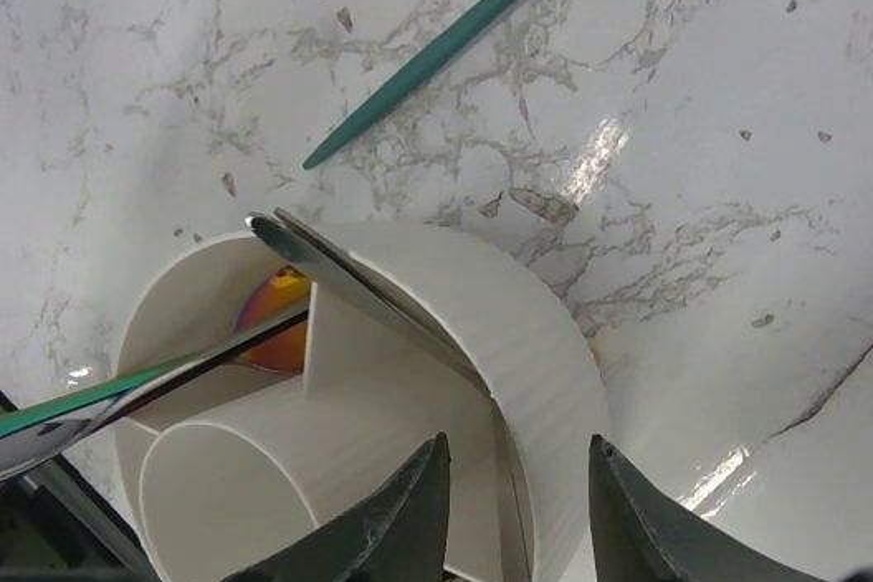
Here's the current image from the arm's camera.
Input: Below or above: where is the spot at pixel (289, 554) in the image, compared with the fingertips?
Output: below
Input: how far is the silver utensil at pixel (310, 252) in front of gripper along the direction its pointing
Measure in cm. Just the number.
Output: 4.2
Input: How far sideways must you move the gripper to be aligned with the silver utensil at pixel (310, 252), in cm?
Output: 5.0 to the left
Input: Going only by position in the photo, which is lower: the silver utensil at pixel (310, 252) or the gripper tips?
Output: the gripper tips
